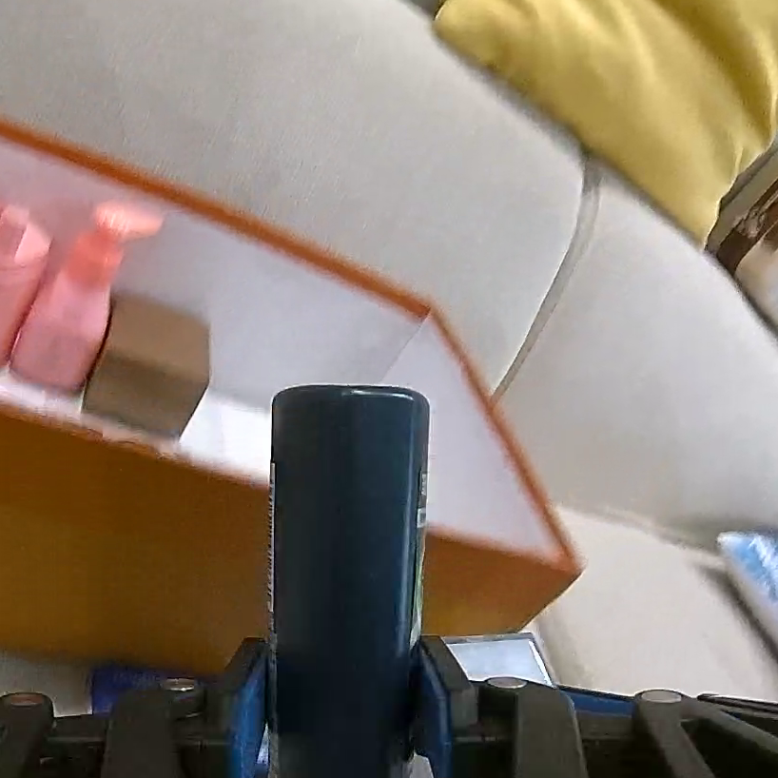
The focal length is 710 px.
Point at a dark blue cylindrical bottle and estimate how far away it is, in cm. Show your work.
Position in the image: (347, 517)
Edge pixels: (271, 617), (417, 621)
Span in the image = √((417 - 271)² + (621 - 617)²) = 146 px
True span ≈ 2.4 cm
Depth = focal length · true span / span in the image = 710 · 2.4 / 146 = 11.7 cm
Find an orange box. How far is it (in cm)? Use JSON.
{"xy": [43, 536], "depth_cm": 20.1}
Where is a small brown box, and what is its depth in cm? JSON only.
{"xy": [147, 370], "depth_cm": 33.7}
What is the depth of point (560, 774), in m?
0.073
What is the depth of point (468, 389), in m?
0.372
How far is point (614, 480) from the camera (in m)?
0.690
